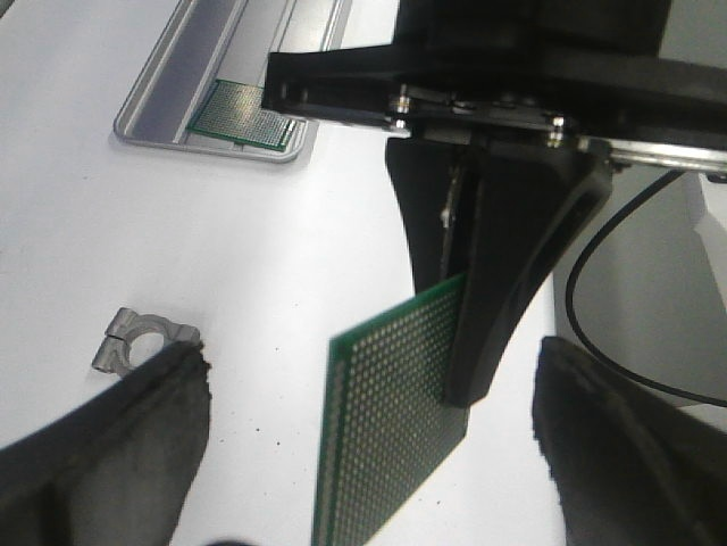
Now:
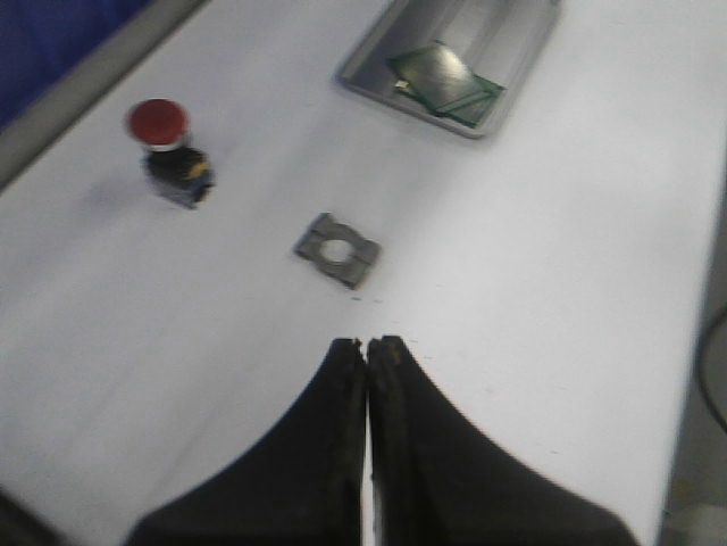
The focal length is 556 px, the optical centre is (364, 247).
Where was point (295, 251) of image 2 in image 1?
[95, 369]
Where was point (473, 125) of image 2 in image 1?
[282, 148]
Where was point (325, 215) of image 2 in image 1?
[123, 311]
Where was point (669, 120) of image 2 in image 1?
hidden
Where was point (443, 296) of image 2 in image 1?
[286, 362]
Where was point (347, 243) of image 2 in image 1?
[157, 334]
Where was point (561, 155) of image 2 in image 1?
[384, 155]
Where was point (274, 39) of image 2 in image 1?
[30, 108]
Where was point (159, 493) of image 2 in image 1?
out of view
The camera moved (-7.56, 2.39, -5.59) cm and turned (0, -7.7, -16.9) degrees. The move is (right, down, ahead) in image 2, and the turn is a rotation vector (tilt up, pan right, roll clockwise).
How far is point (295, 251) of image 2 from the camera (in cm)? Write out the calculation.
Match in image 1: (95, 369)
Lens distortion: small
With the camera's turn undone = (95, 369) rotated by (0, 7.7, 16.9) degrees = (159, 294)
Parallax in x = 159 - 295 = -136 px
Pixels from centre = 159 - 364 = -205 px
Depth = (focal length * move right - pixels from centre * move ahead) / parallax = (556 * (-7.56) - (-205) * (-5.59)) / (-136) = (-4203.36 - 1145.95) / (-136) = -5349.31 / (-136) = 39.3 cm
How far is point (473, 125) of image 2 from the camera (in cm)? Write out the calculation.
Match in image 1: (282, 148)
Lens distortion: small
With the camera's turn undone = (282, 148) rotated by (0, 7.7, 16.9) degrees = (388, 140)
Parallax in x = 388 - 473 = -85 px
Pixels from centre = 388 - 364 = 24 px
Depth = (focal length * move right - pixels from centre * move ahead) / parallax = (556 * (-7.56) - 24 * (-5.59)) / (-85) = (-4203.36 - (-134.16)) / (-85) = -4069.2 / (-85) = 47.9 cm
